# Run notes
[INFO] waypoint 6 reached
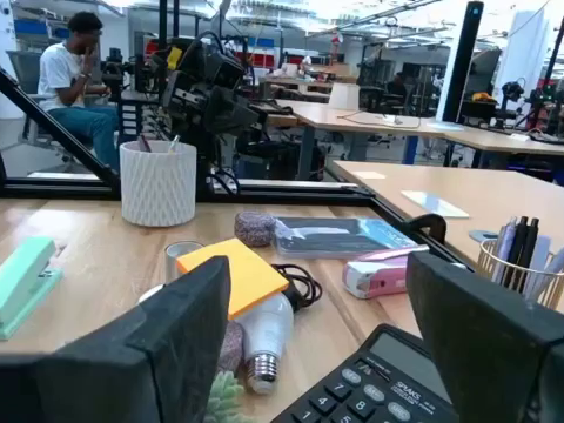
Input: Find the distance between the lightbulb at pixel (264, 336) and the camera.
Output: 31.8 centimeters.
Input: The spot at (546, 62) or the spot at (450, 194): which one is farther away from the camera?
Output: The spot at (546, 62).
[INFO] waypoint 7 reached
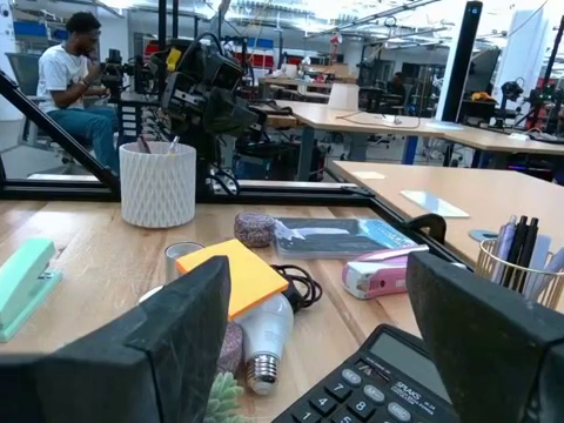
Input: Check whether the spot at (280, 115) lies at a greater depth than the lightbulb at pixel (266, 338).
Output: Yes.
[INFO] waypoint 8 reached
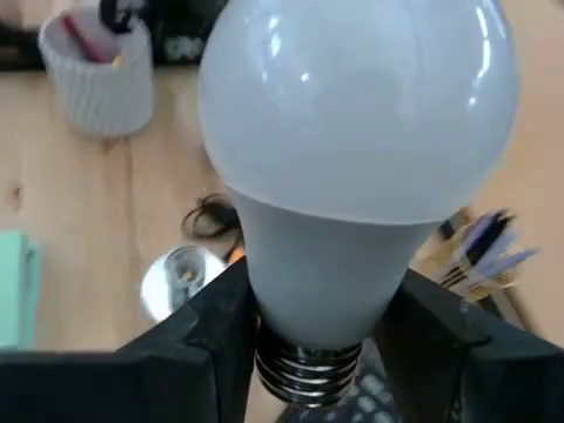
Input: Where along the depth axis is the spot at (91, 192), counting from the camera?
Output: 46.7 centimeters.
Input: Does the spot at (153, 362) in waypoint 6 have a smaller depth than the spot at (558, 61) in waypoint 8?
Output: Yes.
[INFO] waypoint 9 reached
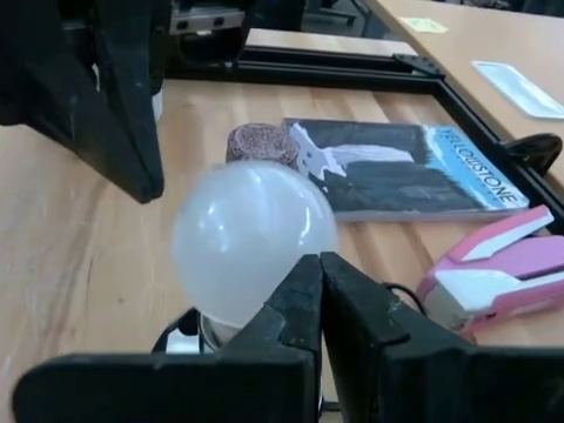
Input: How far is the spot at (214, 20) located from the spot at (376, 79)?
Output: 35.9 centimeters.
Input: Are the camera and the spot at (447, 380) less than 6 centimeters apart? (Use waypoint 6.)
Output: No.
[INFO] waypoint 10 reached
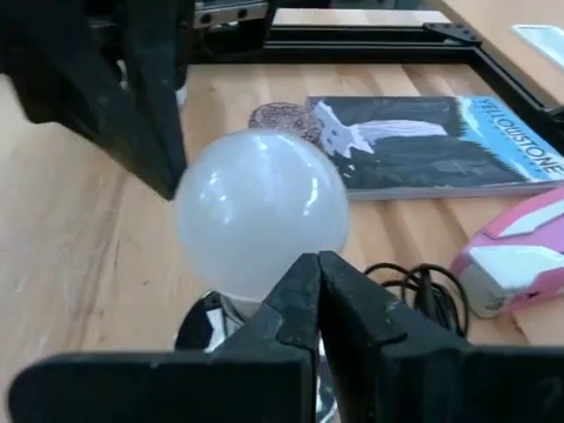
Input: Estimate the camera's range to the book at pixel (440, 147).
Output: 35.0 centimeters.
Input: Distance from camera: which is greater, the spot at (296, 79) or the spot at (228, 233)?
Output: The spot at (296, 79).
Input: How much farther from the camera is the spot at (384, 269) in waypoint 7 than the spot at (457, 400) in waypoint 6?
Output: 37.2 centimeters.
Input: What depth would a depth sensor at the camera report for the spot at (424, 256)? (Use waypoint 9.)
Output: 30.8 centimeters.
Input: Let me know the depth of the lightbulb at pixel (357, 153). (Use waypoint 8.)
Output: 5.2 centimeters.
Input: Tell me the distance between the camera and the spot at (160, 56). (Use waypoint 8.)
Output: 57.4 centimeters.
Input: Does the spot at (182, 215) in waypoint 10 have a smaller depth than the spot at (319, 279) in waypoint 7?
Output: Yes.
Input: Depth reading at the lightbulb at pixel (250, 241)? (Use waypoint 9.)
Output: 11.8 centimeters.
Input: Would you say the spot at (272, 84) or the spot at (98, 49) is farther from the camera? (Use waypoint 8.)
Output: The spot at (98, 49).
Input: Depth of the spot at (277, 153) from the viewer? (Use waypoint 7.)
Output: 300.7 centimeters.
